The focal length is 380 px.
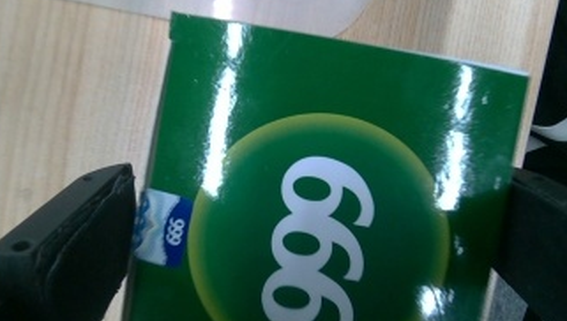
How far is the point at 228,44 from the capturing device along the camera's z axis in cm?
7.9

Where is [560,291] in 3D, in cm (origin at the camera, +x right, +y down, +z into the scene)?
(5.0, 2.4, 7.1)

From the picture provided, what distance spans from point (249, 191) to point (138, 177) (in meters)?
0.09

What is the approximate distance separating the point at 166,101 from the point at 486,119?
6.7 cm

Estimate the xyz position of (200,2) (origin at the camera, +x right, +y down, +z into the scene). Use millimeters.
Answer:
(-34, -64, 154)

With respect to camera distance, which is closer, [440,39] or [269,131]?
[269,131]

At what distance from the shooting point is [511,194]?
7.8 cm

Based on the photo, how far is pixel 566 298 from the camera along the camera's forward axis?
70 millimetres

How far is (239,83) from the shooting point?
0.259 ft

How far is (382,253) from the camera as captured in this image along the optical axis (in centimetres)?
8.1

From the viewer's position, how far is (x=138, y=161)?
6.17 inches

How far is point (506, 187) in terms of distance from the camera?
0.07m

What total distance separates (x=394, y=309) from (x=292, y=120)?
4.5 centimetres

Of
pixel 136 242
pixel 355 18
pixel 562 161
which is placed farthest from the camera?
pixel 562 161

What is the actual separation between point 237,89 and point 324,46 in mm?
20

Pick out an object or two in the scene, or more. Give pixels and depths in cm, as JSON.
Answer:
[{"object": "box", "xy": [317, 238], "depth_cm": 8.0}]

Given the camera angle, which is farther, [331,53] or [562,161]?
[562,161]

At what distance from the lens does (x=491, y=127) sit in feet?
0.27
